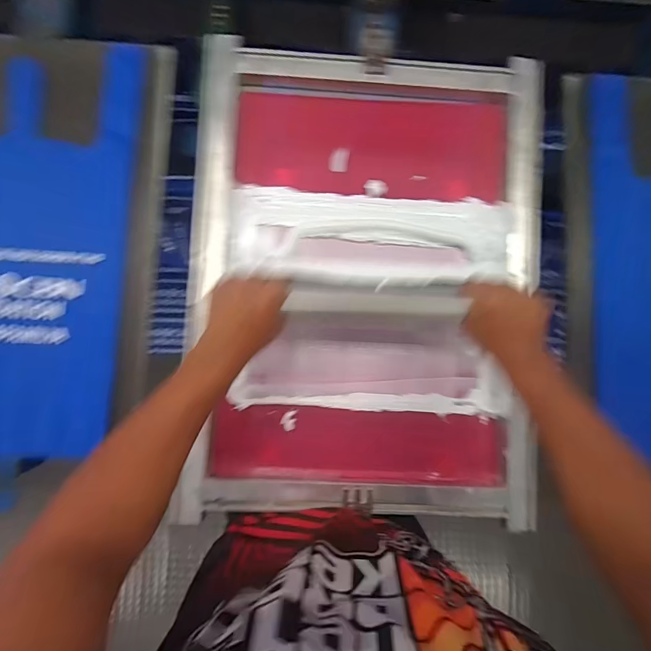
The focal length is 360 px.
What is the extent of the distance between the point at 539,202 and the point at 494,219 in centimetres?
6.7

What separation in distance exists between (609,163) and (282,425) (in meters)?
0.647

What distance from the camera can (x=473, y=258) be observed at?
514 millimetres

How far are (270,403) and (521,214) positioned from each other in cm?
45.1

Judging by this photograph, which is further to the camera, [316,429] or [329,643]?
[316,429]

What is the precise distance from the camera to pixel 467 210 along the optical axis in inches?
20.47

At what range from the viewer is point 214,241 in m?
0.509

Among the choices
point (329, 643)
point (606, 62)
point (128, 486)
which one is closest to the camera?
point (329, 643)

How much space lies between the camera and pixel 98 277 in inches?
21.20

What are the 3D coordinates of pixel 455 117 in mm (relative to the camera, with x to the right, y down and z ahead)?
(197, -314, 526)

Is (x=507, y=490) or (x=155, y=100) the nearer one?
(x=507, y=490)

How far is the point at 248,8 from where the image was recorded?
66.1cm

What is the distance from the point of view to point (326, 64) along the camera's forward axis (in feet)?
1.704

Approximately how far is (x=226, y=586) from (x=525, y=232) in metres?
0.559

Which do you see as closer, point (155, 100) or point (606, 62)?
point (155, 100)

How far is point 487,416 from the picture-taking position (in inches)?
20.30

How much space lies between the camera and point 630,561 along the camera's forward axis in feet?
0.887

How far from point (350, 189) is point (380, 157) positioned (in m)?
0.067

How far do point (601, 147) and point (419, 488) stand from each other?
0.590 meters

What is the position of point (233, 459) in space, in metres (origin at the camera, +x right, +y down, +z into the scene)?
(-0.123, 0.181, 0.506)

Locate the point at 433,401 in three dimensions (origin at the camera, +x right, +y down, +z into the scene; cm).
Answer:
(15.8, 10.8, 52.0)

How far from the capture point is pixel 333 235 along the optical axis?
525 millimetres

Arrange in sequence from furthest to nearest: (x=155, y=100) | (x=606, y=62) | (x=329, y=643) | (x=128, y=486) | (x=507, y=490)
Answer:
(x=606, y=62) → (x=155, y=100) → (x=507, y=490) → (x=128, y=486) → (x=329, y=643)
